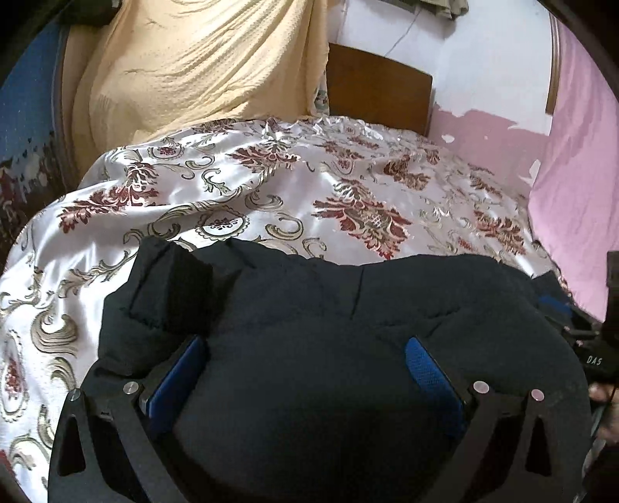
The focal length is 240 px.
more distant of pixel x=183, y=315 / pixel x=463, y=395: pixel x=183, y=315
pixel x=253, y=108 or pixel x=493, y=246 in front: pixel x=493, y=246
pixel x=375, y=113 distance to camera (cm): 115.3
